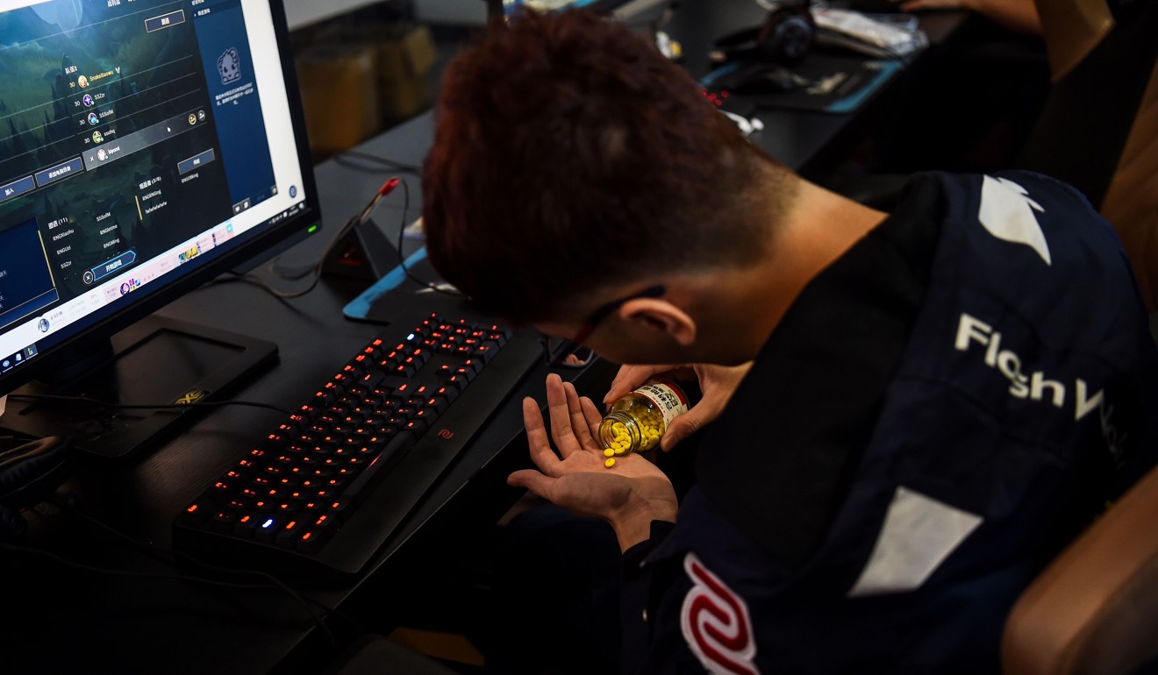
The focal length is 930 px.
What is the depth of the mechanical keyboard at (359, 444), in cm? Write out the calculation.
Endpoints: (242, 564), (507, 330)
Actual size ~ 33.9 cm
Size in pixels = sqrt((507 - 242)**2 + (564 - 330)**2) = 354 px
Depth = focal length * actual size / size in pixels = 930 * 33.9 / 354 = 89.1 cm
